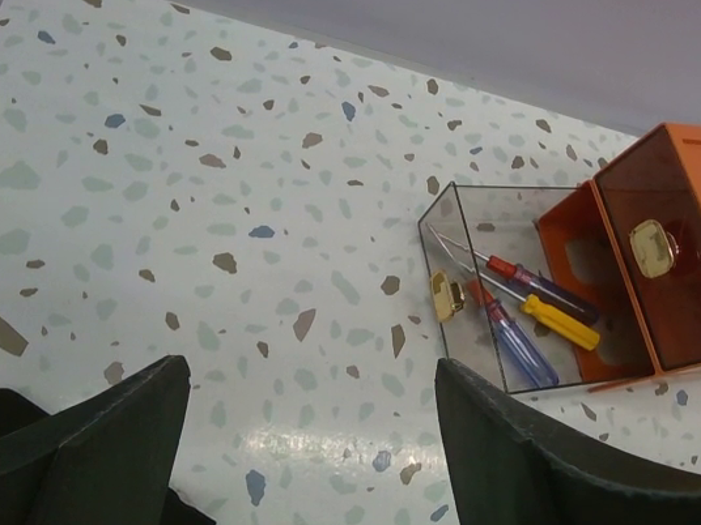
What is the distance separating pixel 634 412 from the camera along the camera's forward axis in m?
0.43

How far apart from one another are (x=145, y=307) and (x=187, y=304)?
1.10 inches

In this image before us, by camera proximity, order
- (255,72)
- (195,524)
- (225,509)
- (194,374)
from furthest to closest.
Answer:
(255,72)
(194,374)
(225,509)
(195,524)

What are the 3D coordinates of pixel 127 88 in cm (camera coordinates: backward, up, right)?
(-41.4, 14.2, -18.1)

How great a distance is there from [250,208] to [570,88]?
0.40 m

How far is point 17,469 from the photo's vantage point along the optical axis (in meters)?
0.07

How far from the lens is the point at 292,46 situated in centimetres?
48.7

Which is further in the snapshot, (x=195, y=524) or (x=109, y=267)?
(x=109, y=267)

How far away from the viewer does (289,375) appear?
1.171 ft

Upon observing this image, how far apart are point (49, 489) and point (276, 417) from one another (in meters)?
0.28

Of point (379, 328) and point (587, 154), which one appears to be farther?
point (587, 154)

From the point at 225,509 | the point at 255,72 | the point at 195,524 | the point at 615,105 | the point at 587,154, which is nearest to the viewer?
the point at 195,524

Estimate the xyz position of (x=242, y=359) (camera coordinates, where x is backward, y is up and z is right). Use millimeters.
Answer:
(-352, -68, -75)

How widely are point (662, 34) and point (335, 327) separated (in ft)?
1.41

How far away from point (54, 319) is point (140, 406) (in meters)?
0.26

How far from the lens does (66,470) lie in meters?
0.08

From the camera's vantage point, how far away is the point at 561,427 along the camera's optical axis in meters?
0.09

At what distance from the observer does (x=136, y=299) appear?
347 millimetres

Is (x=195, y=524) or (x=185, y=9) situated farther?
(x=185, y=9)

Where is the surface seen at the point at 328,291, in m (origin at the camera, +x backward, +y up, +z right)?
(-0.393, -0.023, -0.017)

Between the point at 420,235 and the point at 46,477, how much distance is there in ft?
1.27

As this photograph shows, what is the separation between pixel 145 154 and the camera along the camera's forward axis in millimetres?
394

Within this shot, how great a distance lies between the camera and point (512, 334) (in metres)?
0.41
